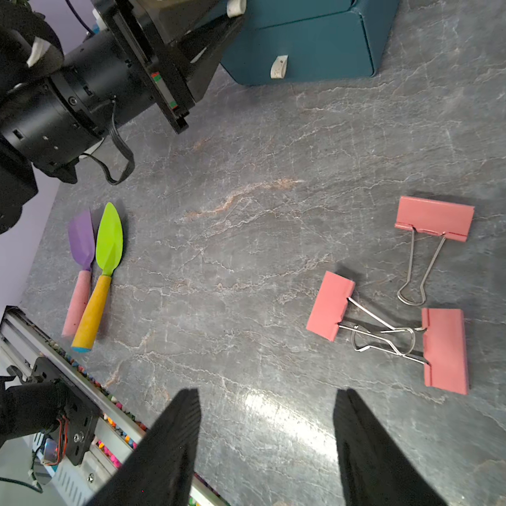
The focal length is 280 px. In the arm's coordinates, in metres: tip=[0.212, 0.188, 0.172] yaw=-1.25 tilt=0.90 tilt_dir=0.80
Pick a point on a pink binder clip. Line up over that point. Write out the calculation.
Pink binder clip: at (426, 216)
Spot straight below the gripper: (366, 370)
Error right in the picture ≈ 0.059 m
Error up in the picture ≈ 0.108 m
Picture right, in the arm's axes = (cos(yaw), sin(yaw)) = (cos(-1.25), sin(-1.25)) = (0.315, -0.949)
Picture up, in the arm's axes = (-sin(yaw), cos(yaw)) = (0.949, 0.315)
Move = error right × picture right + error up × picture up = 0.059 × (0.315, -0.949) + 0.108 × (0.949, 0.315) = (0.121, -0.022) m
Target = tip + move = (0.212, 0.188) + (0.121, -0.022) = (0.333, 0.166) m
Length of the move = √(0.121² + (-0.022)²) = 0.123 m
Lined up before the move (within 0.02 m)? 0.123 ≥ 0.02, so no
